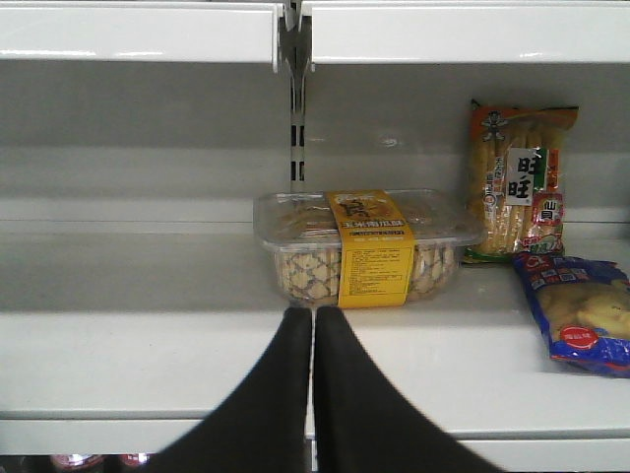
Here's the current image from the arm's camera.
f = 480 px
Where along the depth axis is the yellow label at column 377, row 236, counting from the camera (cm)?
47.8 cm.
how much left or right till im lined up with the yellow label at column 377, row 236
[cm]
Right: 6.4 cm.
